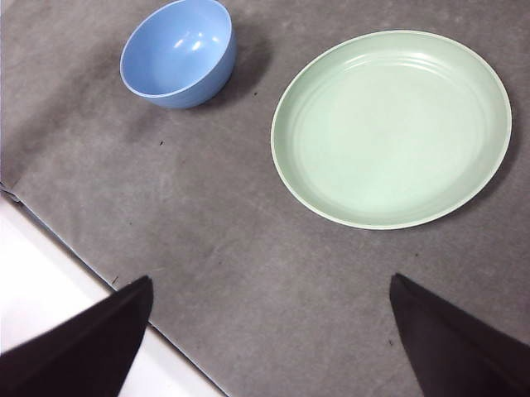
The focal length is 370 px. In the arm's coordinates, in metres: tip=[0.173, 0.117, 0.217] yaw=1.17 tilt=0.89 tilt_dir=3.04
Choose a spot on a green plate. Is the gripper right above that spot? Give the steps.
Green plate: at (392, 126)
Going straight down, the gripper lands at: (357, 344)
Error right in the picture ≈ 0.052 m
Error up in the picture ≈ 0.186 m
Picture right, in the arm's axes = (cos(yaw), sin(yaw)) = (cos(1.17), sin(1.17)) = (0.390, 0.921)
Picture up, in the arm's axes = (-sin(yaw), cos(yaw)) = (-0.921, 0.390)
Move = error right * picture right + error up * picture up = 0.052 * (0.390, 0.921) + 0.186 * (-0.921, 0.390) = (-0.151, 0.120) m
Target = tip + move = (0.173, 0.117) + (-0.151, 0.120) = (0.022, 0.237) m
Length of the move = sqrt((-0.151)^2 + 0.120^2) = 0.193 m
Lined up (within 0.02 m)? 0.193 >= 0.02, so no
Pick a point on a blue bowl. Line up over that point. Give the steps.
Blue bowl: at (177, 61)
Going straight down, the gripper lands at: (357, 344)
Error right in the picture ≈ -0.183 m
Error up in the picture ≈ 0.327 m
Picture right, in the arm's axes = (cos(yaw), sin(yaw)) = (cos(1.17), sin(1.17)) = (0.390, 0.921)
Picture up, in the arm's axes = (-sin(yaw), cos(yaw)) = (-0.921, 0.390)
Move = error right * picture right + error up * picture up = -0.183 * (0.390, 0.921) + 0.327 * (-0.921, 0.390) = (-0.373, -0.041) m
Target = tip + move = (0.173, 0.117) + (-0.373, -0.041) = (-0.200, 0.076) m
Length of the move = sqrt((-0.373)^2 + (-0.041)^2) = 0.375 m
Lined up already (within 0.02 m)? 0.375 >= 0.02, so no
